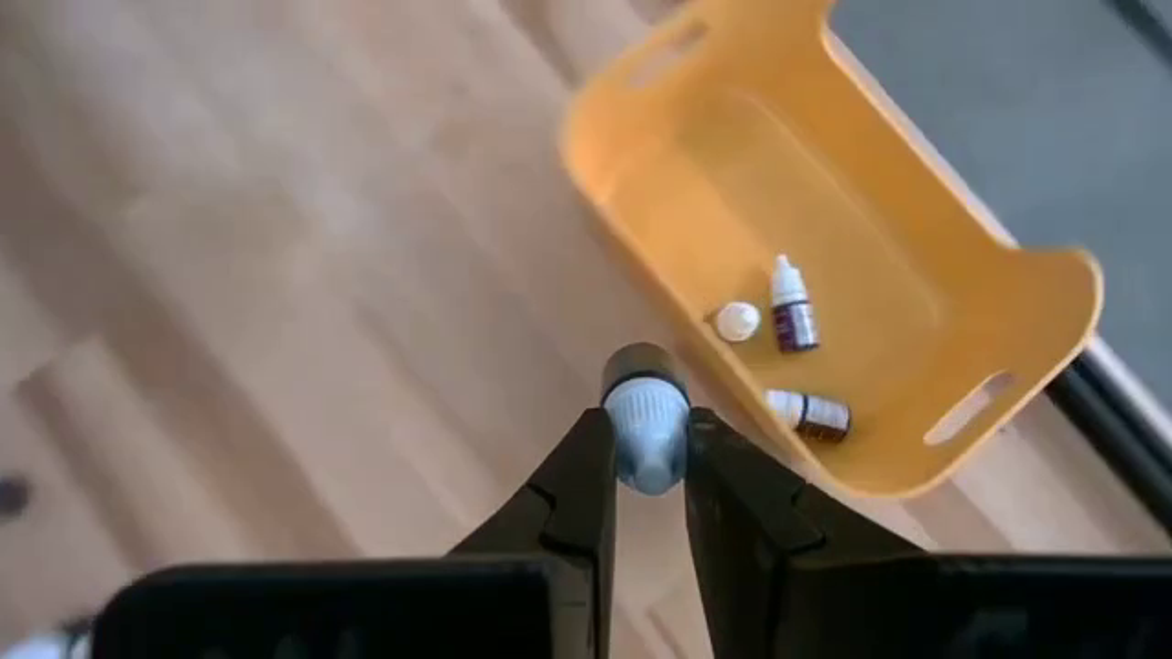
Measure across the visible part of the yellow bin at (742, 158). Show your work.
Physical size ≈ 20.2 cm
Edge pixels: (634, 50), (1004, 420)
Size in pixels = sqrt((1004 - 634)^2 + (420 - 50)^2) = 523 px
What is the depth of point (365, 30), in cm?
31.8
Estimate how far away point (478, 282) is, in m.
0.302
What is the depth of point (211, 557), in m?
0.276
